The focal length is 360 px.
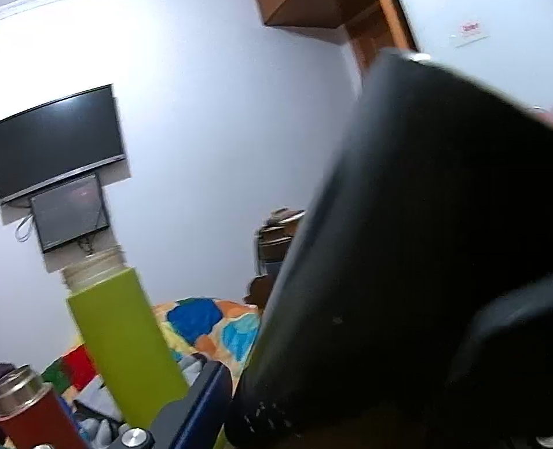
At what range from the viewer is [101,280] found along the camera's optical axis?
0.740 ft

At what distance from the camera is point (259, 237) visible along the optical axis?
0.340m

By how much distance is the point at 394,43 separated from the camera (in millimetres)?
2183

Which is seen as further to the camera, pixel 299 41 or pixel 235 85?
pixel 299 41

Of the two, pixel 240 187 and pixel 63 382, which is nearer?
pixel 63 382

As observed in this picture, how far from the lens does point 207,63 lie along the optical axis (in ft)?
6.752

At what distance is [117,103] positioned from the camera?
1.793 metres

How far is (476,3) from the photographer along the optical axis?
41.46 inches

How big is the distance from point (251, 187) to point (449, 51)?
1334mm

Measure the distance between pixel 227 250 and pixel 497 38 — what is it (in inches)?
67.90

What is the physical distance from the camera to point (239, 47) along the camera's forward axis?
85.40 inches

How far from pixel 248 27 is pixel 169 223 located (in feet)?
4.698

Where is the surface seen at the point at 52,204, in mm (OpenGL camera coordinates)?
(-1143, 141, -1551)

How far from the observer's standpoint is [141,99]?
73.26 inches

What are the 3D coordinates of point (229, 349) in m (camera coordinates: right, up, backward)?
(-0.124, -0.304, -0.842)

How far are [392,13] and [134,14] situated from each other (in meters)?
1.534

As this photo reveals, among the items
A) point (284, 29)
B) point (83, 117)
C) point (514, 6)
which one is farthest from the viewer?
point (284, 29)

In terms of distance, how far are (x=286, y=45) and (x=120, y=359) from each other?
8.324ft

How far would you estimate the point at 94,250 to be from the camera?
169.8 centimetres

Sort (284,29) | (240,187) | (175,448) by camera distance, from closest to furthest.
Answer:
(175,448)
(240,187)
(284,29)

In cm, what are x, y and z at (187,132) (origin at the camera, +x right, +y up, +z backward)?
(-52.6, 53.9, -198.1)

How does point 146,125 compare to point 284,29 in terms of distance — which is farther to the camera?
point 284,29

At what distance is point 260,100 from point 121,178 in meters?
0.993
